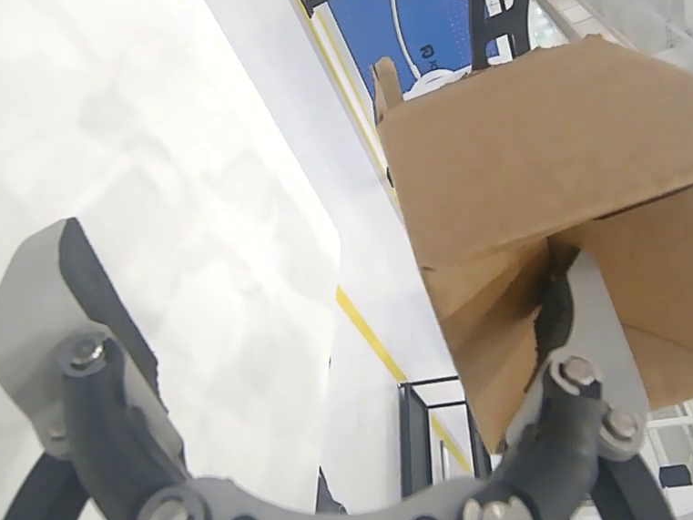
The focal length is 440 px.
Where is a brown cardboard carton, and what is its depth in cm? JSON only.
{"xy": [591, 144], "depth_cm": 9.8}
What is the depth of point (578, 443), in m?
0.07
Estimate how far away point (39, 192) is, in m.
0.24
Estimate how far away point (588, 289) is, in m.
0.10
